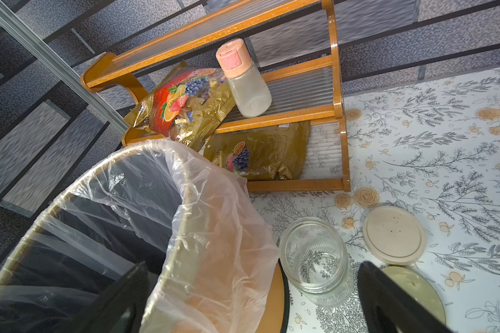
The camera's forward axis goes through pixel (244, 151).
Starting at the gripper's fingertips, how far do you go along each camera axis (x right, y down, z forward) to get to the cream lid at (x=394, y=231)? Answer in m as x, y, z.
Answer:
(0.215, 0.059, 0.224)
